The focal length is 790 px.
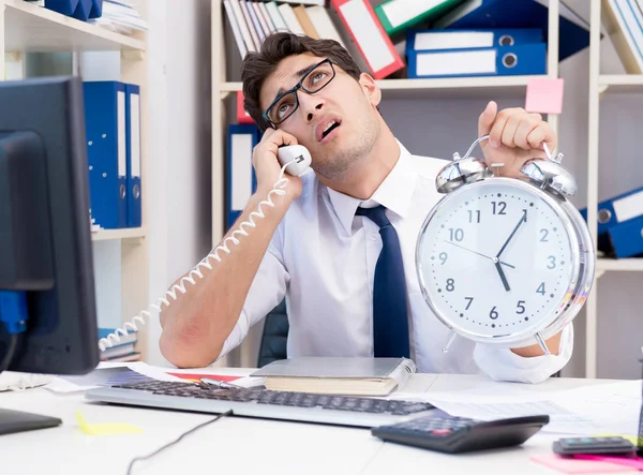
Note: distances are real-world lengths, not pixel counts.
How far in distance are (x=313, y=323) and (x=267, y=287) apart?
14cm

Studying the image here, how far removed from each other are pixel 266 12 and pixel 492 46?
2.43 ft

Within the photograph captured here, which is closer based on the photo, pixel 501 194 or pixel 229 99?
pixel 501 194

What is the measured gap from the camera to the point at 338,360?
144 cm

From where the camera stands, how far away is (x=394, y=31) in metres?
2.51

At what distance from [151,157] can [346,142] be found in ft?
2.60

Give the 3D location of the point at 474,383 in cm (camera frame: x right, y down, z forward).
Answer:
(27, 26, 138)

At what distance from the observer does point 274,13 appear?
2572mm

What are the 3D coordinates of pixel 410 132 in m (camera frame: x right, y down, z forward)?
(0.32, -0.38, 2.86)

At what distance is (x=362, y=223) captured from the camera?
1842 mm

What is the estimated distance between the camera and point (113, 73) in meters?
2.45

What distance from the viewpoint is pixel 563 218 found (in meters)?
1.20

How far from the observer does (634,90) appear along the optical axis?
258 cm

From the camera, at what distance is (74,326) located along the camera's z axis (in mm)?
1006

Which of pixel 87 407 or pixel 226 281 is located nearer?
pixel 87 407

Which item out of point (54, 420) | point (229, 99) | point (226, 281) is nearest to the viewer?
point (54, 420)

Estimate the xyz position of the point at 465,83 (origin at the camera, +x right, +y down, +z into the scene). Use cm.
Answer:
(45, -48, 247)

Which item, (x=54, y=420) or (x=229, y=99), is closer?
(x=54, y=420)

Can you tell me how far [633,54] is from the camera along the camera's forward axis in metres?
2.37

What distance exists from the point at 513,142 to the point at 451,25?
1238 mm

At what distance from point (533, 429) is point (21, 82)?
0.77m

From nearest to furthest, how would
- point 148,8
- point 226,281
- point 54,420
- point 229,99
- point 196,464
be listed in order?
point 196,464, point 54,420, point 226,281, point 148,8, point 229,99

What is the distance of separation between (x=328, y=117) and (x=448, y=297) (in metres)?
0.72
